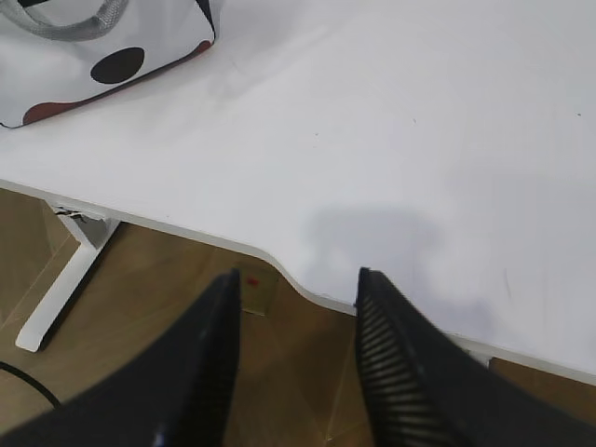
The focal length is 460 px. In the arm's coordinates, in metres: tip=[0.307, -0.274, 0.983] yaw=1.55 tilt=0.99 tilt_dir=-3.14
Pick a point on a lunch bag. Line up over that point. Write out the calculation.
Lunch bag: pixel (103, 57)
Spot straight below the gripper: (300, 413)
Error right in the picture ≈ -0.177 m
Error up in the picture ≈ 0.302 m
Picture right, in the arm's axes = (cos(yaw), sin(yaw)) = (cos(1.55), sin(1.55)) = (0.021, 1.000)
Picture up, in the arm's axes = (-sin(yaw), cos(yaw)) = (-1.000, 0.021)
Move = error right · picture right + error up · picture up = -0.177 · (0.021, 1.000) + 0.302 · (-1.000, 0.021) = (-0.306, -0.171) m
Goal = tip + move = (0.307, -0.274) + (-0.306, -0.171) = (0.001, -0.445) m
Length of the move = √((-0.306)² + (-0.171)²) = 0.351 m
Lined up before the move (within 0.02 m)? 0.351 ≥ 0.02, so no
